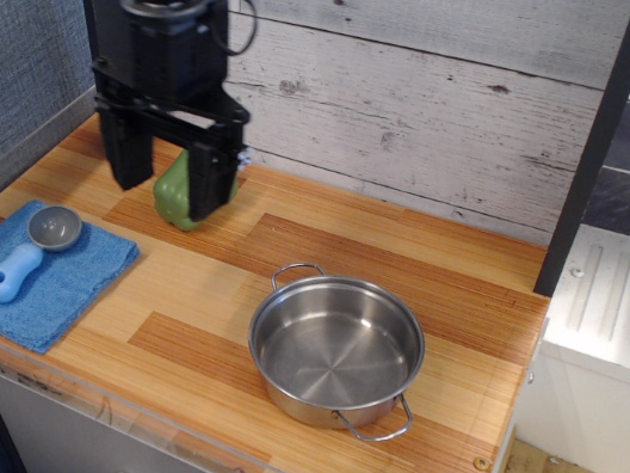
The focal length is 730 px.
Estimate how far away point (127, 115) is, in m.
0.398
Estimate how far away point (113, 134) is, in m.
0.399
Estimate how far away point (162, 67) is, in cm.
35.5
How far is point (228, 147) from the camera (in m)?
0.367
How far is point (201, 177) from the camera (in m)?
0.374
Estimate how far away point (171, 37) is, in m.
0.343
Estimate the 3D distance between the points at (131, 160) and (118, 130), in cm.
2.4
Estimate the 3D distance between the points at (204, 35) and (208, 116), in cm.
4.1
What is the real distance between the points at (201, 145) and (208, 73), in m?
0.041
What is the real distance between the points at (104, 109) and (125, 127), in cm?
1.5
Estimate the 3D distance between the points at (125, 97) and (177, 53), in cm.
5.9
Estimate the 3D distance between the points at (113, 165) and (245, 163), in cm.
8.7
